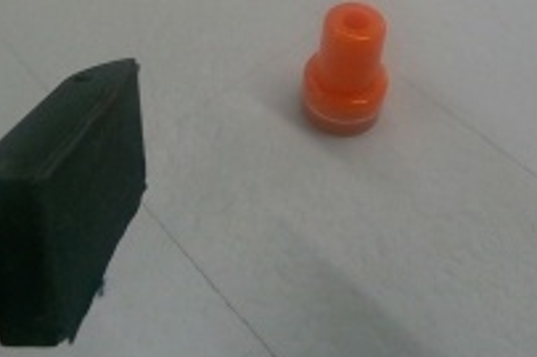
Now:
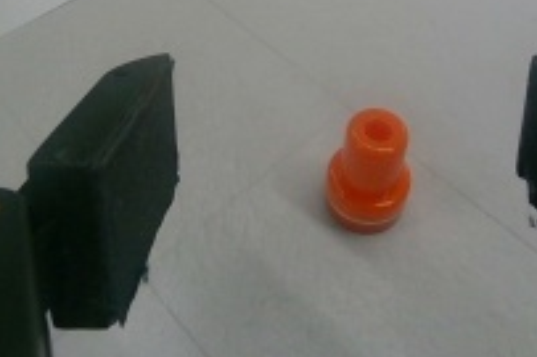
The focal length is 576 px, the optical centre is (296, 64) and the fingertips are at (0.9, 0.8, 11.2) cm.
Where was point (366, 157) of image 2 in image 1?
[343, 47]
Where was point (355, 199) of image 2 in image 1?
[331, 96]
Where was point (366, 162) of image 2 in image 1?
[343, 54]
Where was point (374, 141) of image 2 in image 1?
[352, 30]
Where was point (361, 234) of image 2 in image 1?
[336, 136]
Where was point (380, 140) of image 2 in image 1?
[358, 29]
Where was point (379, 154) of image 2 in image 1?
[357, 43]
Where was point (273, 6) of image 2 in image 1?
out of view
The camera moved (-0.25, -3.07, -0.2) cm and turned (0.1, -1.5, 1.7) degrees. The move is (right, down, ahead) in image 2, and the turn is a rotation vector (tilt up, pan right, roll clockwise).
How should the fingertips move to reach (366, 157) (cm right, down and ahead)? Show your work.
Match in image 1: (343, 47)
Lens distortion: small
With the camera's turn undone = (343, 47) rotated by (-0.1, 1.5, -1.7) degrees = (358, 46)
Disparity in y = 46 - 157 = -111 px
Pixels from centre = 46 - 64 = -18 px
Depth = (focal length * move down - pixels from centre * move ahead) / disparity = (576 * (-3.07) - (-18) * (-0.2)) / (-111) = (-1768.32 - 3.6) / (-111) = -1771.92 / (-111) = 16.0 cm
Right of the camera = (x - centre x) * depth / focal length = (366 - 296) * 16.0 / 576 = 1.9 cm
Down from the camera = (y - centre y) * depth / focal length = (157 - 64) * 16.0 / 576 = 2.6 cm
From the fingertips = (right, down, depth) - fingertips = (1.9, 2.6, 16.0) - (0.9, 0.8, 11.2) = (1.0, 1.8, 4.8) cm
Would closing now pinch that exact spot? no
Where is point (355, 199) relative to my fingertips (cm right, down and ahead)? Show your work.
Match in image 1: (331, 96)
Lens distortion: small
With the camera's turn undone = (331, 96) rotated by (-0.1, 1.5, -1.7) degrees = (347, 96)
Disparity in y = 96 - 199 = -103 px
Pixels from centre = 96 - 64 = 32 px
Depth = (focal length * move down - pixels from centre * move ahead) / disparity = (576 * (-3.07) - 32 * (-0.2)) / (-103) = (-1768.32 - (-6.4)) / (-103) = -1761.92 / (-103) = 17.1 cm
Right of the camera = (x - centre x) * depth / focal length = (355 - 296) * 17.1 / 576 = 1.8 cm
Down from the camera = (y - centre y) * depth / focal length = (199 - 64) * 17.1 / 576 = 4.0 cm
From the fingertips = (right, down, depth) - fingertips = (1.8, 4.0, 17.1) - (0.9, 0.8, 11.2) = (0.9, 3.2, 5.9) cm
Would closing now pinch that exact spot? no
